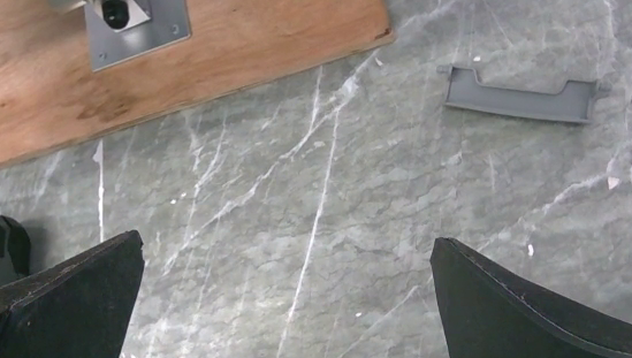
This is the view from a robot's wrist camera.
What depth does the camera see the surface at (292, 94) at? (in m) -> 0.423 m
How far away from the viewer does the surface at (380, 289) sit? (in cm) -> 36.6 cm
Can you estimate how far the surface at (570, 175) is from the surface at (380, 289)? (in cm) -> 15.9 cm
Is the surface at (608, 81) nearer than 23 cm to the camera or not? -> no
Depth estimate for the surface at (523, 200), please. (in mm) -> 363 mm
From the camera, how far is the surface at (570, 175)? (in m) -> 0.360 m
